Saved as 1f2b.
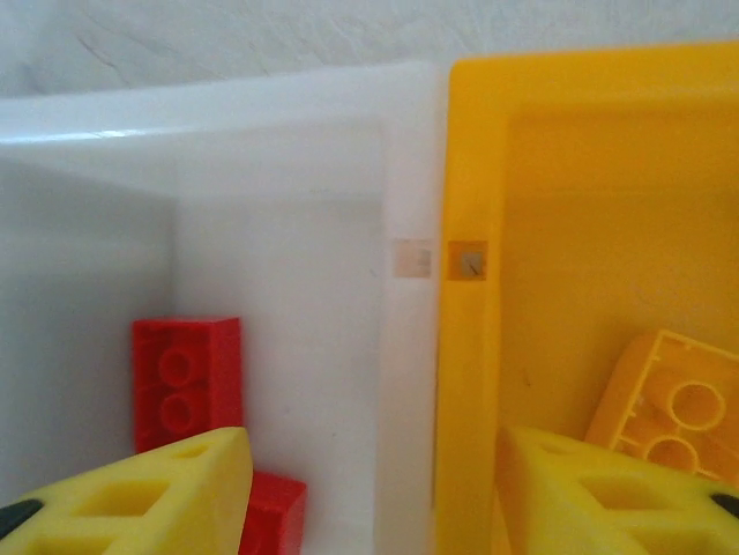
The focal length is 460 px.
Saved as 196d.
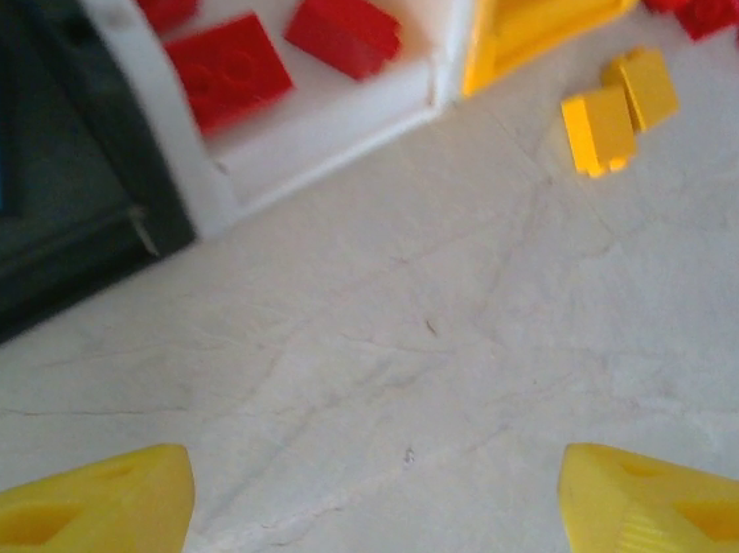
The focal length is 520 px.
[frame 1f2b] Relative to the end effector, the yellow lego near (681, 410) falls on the right.
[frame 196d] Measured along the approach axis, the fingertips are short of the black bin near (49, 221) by 11 cm.
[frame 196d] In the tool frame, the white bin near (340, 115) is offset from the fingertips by 1 cm to the left, 4 cm up and 12 cm forward.
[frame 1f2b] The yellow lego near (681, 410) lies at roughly 12 cm from the camera.
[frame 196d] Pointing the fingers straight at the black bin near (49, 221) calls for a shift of 12 cm to the left and 1 cm up.
